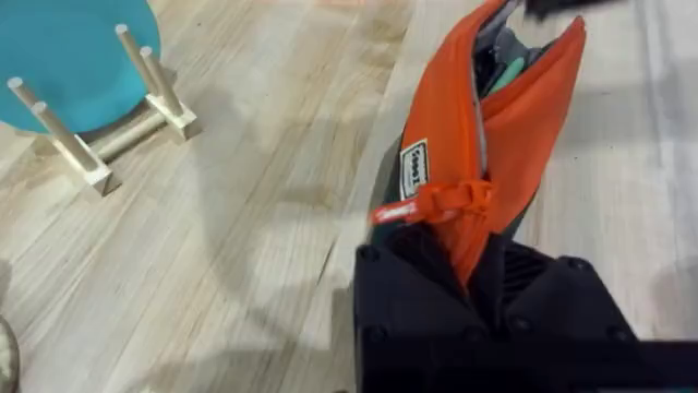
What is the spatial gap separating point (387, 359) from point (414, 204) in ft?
0.276

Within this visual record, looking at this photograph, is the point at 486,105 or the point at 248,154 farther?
the point at 248,154

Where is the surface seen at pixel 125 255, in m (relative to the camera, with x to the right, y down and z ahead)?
(-0.138, 0.035, 0.249)

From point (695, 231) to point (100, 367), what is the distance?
1.306ft

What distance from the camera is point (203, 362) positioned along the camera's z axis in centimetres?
22.3

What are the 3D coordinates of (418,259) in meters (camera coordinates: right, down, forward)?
(0.029, 0.024, 0.159)

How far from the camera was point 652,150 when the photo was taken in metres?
0.319

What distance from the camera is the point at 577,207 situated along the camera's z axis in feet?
0.946

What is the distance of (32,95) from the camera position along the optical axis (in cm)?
22.6

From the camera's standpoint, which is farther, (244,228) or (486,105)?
(244,228)

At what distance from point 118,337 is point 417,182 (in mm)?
189

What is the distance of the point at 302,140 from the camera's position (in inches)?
11.82

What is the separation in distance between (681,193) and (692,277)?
0.226ft

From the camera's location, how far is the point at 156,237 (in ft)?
0.842

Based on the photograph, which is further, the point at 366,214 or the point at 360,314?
the point at 366,214

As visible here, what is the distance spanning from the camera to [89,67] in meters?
0.256

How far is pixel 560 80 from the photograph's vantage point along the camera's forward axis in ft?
0.625

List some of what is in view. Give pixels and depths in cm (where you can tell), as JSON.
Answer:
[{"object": "green shaft", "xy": [507, 74]}, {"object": "teal round stand", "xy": [60, 55], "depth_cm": 24.0}]
